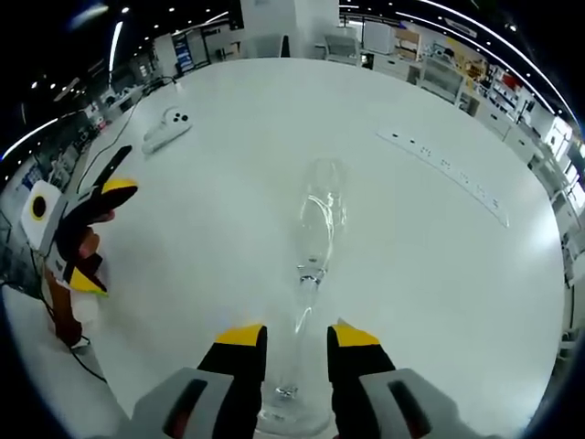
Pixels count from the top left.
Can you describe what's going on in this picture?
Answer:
A gripper with two yellow-tipped black fingers is over a white table, around a clear, long-stemmed glass object. Another gripper-like device with yellow tips is at the left, and a white strip and a small white gadget also lie on the table. Behind it is a large room with a dark ceiling, bright linear lights, desks and shelves.
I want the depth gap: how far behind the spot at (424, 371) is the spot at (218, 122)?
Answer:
22.3 centimeters
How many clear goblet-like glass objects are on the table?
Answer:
Just one
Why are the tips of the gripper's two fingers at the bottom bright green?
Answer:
They aren't green; the tips of those fingers are yellow.
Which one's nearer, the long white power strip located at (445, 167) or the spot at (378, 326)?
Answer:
the spot at (378, 326)
